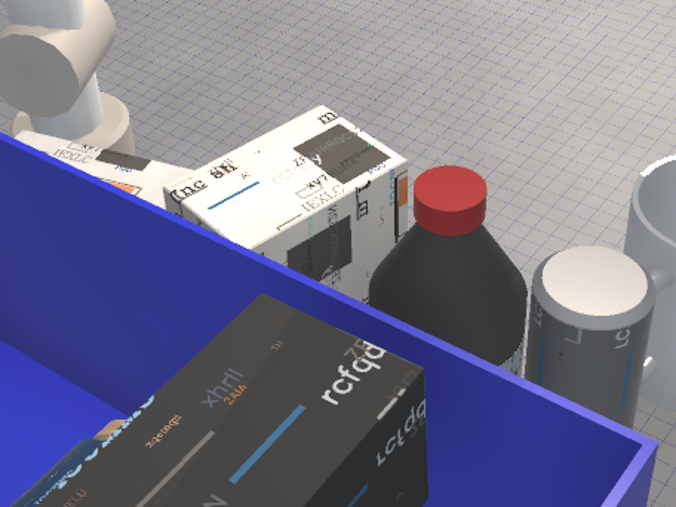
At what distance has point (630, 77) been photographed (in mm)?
906

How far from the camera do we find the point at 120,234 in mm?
574

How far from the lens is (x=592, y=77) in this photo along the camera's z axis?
908 millimetres

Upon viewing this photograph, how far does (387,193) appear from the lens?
0.589m

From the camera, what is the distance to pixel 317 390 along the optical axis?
442 millimetres

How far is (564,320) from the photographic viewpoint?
1.786 feet

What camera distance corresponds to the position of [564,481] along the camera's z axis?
0.481 m

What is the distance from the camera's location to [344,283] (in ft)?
1.978

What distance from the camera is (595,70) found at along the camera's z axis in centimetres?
91.5
